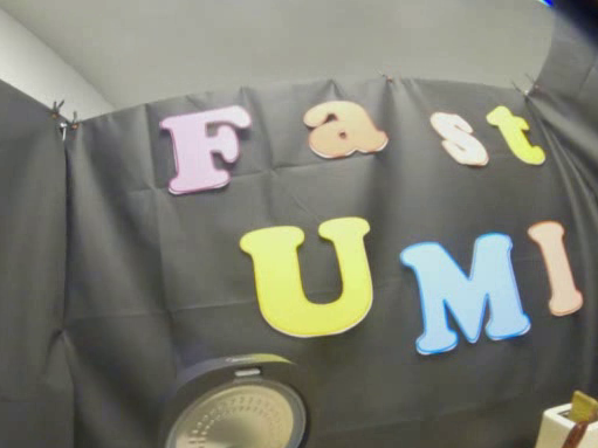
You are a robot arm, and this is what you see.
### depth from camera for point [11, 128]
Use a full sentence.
The distance from the camera to point [11, 128] is 922mm.

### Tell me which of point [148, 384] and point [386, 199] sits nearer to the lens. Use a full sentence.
Of point [148, 384] and point [386, 199], the lower depth value goes to point [148, 384].

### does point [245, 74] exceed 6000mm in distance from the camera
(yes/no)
no

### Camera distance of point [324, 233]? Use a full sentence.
Point [324, 233] has a depth from the camera of 1035mm.

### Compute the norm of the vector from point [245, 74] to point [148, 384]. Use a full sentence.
Point [245, 74] and point [148, 384] sit about 2869mm from each other.

